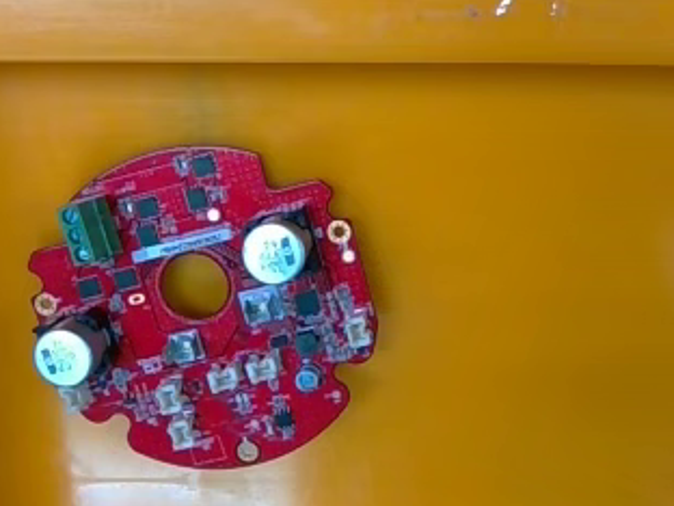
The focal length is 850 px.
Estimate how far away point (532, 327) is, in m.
0.247
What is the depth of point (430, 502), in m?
0.271
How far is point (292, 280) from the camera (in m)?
0.227
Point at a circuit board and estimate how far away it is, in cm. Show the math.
Position in the image: (199, 308)
Edges: (36, 319), (371, 297)
Size in the image = √((371 - 36)² + (319 - 297)²) = 336 px
Physical size ≈ 9.2 cm
Distance from the camera = focal length · physical size / size in the image = 850 · 9.2 / 336 = 23.3 cm
